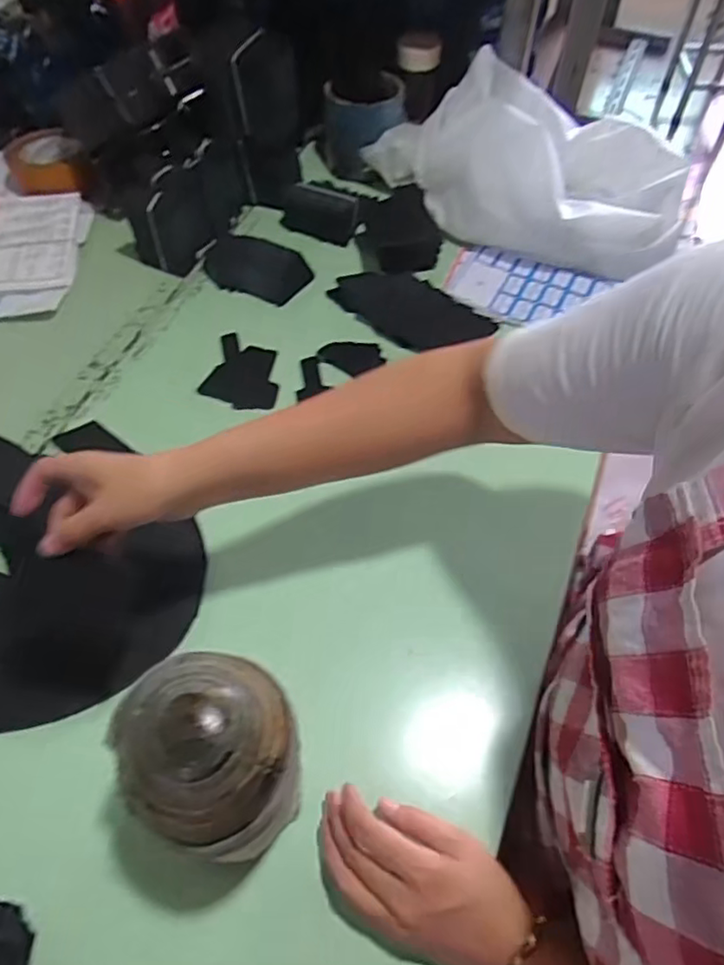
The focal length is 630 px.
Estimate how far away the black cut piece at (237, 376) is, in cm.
70.7
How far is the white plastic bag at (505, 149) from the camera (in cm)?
80.3
